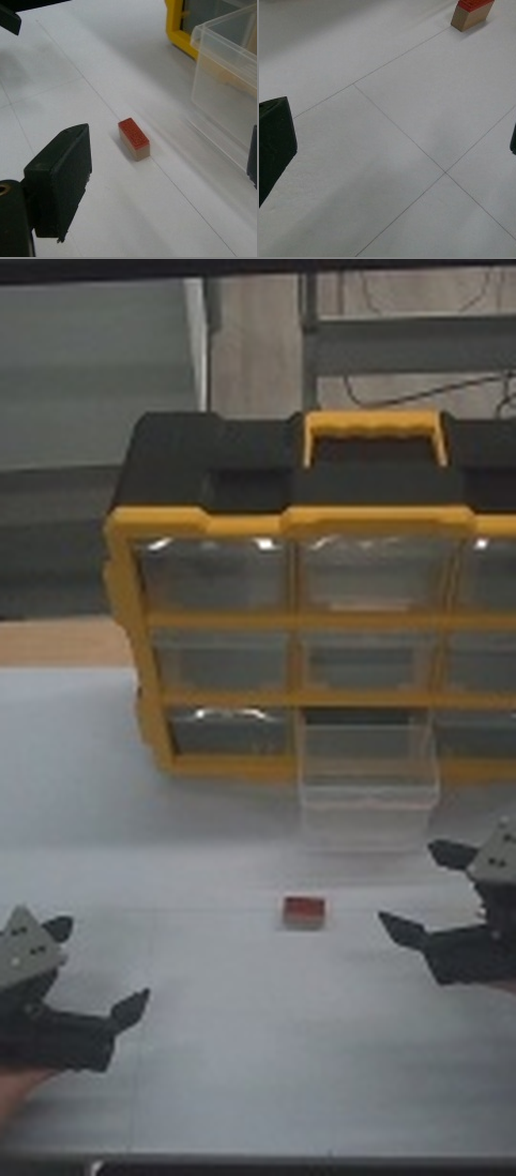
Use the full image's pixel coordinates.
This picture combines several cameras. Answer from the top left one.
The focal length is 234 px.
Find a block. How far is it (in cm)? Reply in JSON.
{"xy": [134, 139], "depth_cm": 20.9}
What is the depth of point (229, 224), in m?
0.185
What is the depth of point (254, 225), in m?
0.185
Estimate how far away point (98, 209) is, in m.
0.193
